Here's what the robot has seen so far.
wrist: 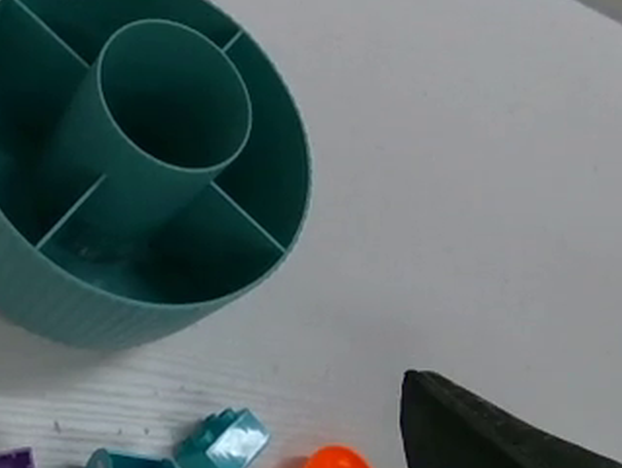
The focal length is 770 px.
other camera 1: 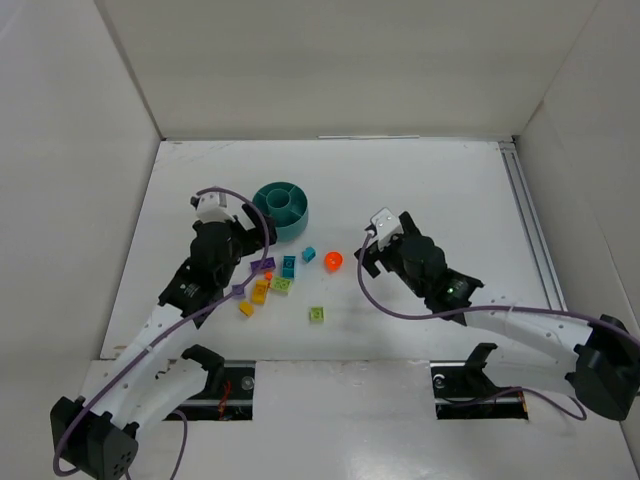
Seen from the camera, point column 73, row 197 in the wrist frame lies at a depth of 29.4 cm.
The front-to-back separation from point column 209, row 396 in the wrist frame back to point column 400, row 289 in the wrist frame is 10.1 cm.
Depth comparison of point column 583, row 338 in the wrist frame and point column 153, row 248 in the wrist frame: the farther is point column 583, row 338 in the wrist frame.
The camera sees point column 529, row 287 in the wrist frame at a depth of 54.3 cm.
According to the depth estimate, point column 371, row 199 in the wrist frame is 48.8 cm from the camera.
